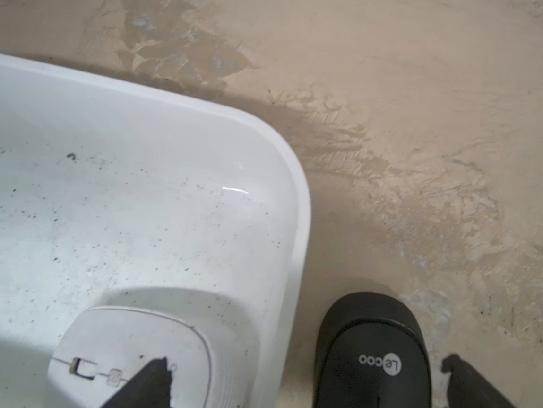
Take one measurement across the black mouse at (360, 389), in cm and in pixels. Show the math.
Physical size ≈ 5.7 cm
Edge pixels: (315, 388), (430, 392)
Apparent size = √((430 - 315)² + (392 - 388)²) = 115 px
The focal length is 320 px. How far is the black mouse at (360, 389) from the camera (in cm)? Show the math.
Depth = focal length × physical size / apparent size = 320 × 5.7 / 115 = 15.9 cm
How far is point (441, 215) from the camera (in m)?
0.21
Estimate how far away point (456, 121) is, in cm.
23.9
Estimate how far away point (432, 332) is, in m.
0.19
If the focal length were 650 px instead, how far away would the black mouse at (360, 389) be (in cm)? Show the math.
Depth = focal length × physical size / apparent size = 650 × 5.7 / 115 = 32.2 cm
